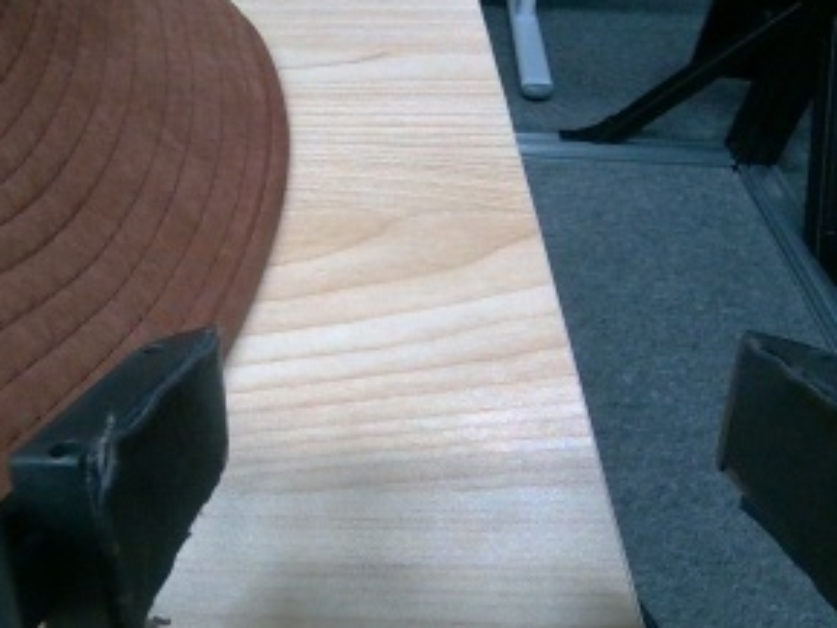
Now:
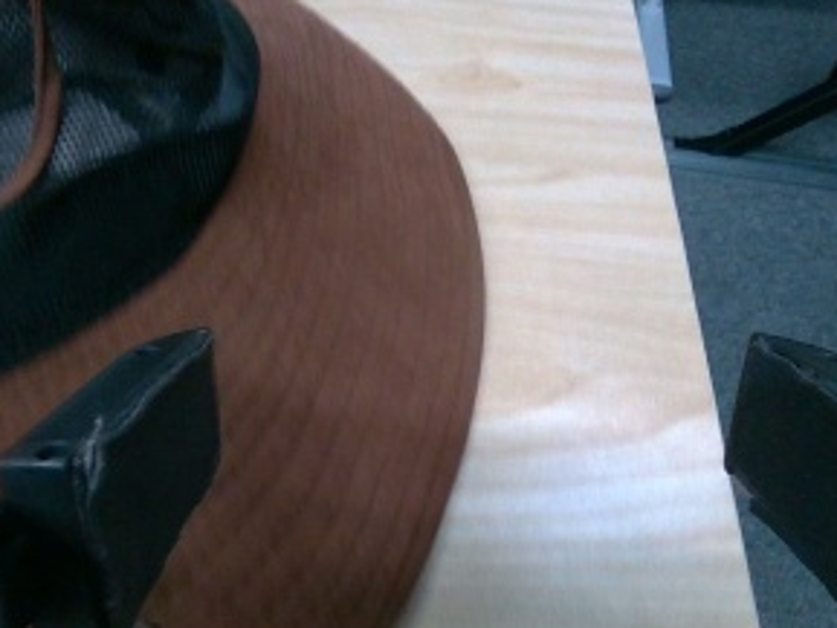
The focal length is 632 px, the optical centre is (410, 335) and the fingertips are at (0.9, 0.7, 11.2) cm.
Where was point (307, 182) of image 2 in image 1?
[67, 37]
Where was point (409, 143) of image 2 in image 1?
[203, 18]
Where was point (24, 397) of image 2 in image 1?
out of view
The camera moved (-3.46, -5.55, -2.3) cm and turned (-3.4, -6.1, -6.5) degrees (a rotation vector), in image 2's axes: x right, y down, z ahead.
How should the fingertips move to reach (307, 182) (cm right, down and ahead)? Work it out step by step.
In image 1: (67, 37)
Lens distortion: small
With the camera's turn undone = (67, 37) rotated by (3.4, 6.1, 6.5) degrees = (177, -28)
Parallax in y = -28 − 182 = -210 px
Pixels from centre = -28 − 335 = -363 px
Depth = (focal length × move down − pixels from centre × move ahead) / parallax = (632 × (-5.55) − (-363) × (-2.3)) / (-210) = (-3507.6 − 834.9) / (-210) = -4342.5 / (-210) = 20.7 cm
Right of the camera = (x − centre x) × depth / focal length = (307 − 410) × 20.7 / 632 = -3.4 cm
Down from the camera = (y − centre y) × depth / focal length = (182 − 335) × 20.7 / 632 = -5.0 cm
From the fingertips = (right, down, depth) − fingertips = (-3.4, -5.0, 20.7) − (0.9, 0.7, 11.2) = (-4.3, -5.7, 9.5) cm
Between the fingers? no
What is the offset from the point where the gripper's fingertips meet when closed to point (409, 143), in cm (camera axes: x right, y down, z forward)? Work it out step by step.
In image 1: (203, 18)
Lens distortion: small
With the camera's turn undone = (203, 18) rotated by (3.4, 6.1, 6.5) degrees = (309, -39)
Parallax in y = -39 − 143 = -182 px
Pixels from centre = -39 − 335 = -374 px
Depth = (focal length × move down − pixels from centre × move ahead) / parallax = (632 × (-5.55) − (-374) × (-2.3)) / (-182) = (-3507.6 − 860.2) / (-182) = -4367.8 / (-182) = 24.0 cm
Right of the camera = (x − centre x) × depth / focal length = (409 − 410) × 24.0 / 632 = 0.0 cm
Down from the camera = (y − centre y) × depth / focal length = (143 − 335) × 24.0 / 632 = -7.3 cm
From the fingertips = (right, down, depth) − fingertips = (0.0, -7.3, 24.0) − (0.9, 0.7, 11.2) = (-0.9, -8.0, 12.8) cm
Between the fingers? no
